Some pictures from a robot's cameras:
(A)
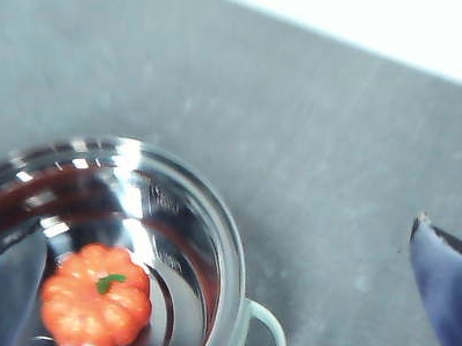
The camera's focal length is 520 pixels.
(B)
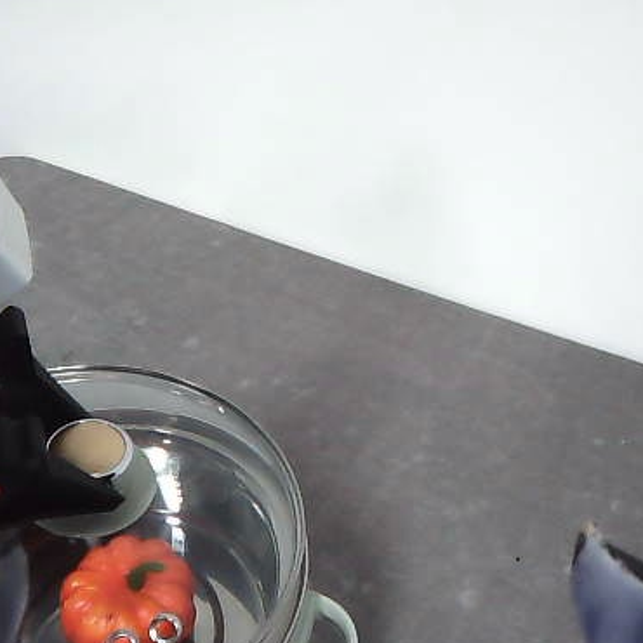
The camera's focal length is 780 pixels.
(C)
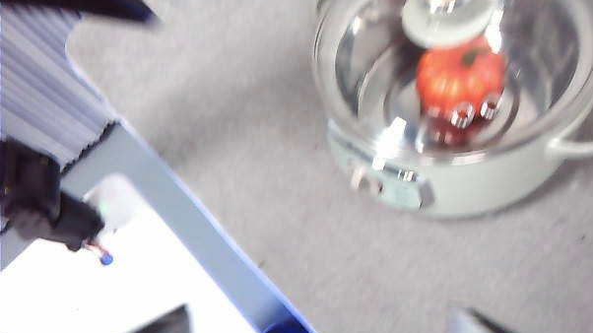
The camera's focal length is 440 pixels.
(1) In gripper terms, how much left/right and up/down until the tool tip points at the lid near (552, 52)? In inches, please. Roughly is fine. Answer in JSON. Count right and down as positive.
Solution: {"right_in": 8, "down_in": -3}
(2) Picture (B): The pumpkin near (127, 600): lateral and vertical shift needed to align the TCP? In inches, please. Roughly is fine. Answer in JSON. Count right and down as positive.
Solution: {"right_in": -4, "down_in": 8}
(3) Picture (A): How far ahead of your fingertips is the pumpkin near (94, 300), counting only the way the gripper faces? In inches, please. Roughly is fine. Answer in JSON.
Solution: {"answer_in": 7}
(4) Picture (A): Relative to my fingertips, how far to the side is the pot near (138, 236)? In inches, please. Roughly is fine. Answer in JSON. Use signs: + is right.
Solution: {"right_in": -3}
